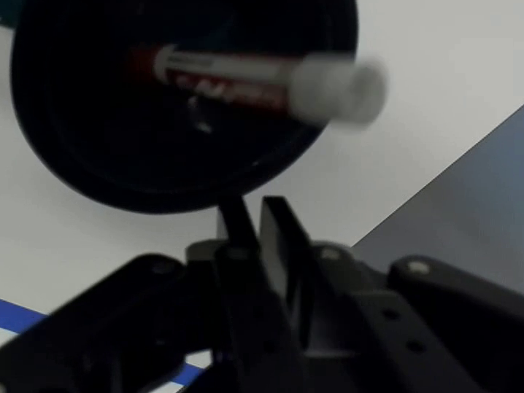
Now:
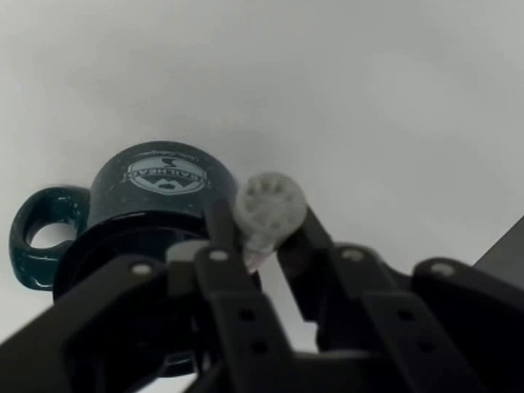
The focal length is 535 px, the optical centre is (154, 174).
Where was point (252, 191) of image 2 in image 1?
moved
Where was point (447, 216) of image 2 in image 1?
[507, 60]
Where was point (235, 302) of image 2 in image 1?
on the gripper
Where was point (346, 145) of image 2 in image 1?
out of view
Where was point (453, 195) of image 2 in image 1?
out of view
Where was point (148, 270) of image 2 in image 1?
on the gripper
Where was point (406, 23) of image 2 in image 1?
out of view
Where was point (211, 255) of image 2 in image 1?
on the gripper
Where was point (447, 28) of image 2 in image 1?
out of view
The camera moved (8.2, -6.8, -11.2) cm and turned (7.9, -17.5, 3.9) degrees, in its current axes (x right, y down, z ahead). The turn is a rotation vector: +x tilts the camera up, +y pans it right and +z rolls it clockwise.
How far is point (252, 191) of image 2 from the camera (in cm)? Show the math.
Same point in image 1: it moved, so can't triangulate
Estimated depth: about 15.4 cm
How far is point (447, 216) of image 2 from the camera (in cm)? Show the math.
Same point in image 1: (507, 60)
Lens distortion: small
Corrected for the turn = (507, 60) rotated by (-7.9, 17.5, -3.9) degrees = (786, 76)
Parallax in x = 786 - 447 = 339 px
Pixels from centre = 786 - 154 = 632 px
Depth = (focal length * move right - pixels from centre * move ahead) / parallax = (535 * 8.2 - 632 * (-11.2)) / 339 = (4387 - (-7078.4)) / 339 = 11465.4 / 339 = 33.8 cm
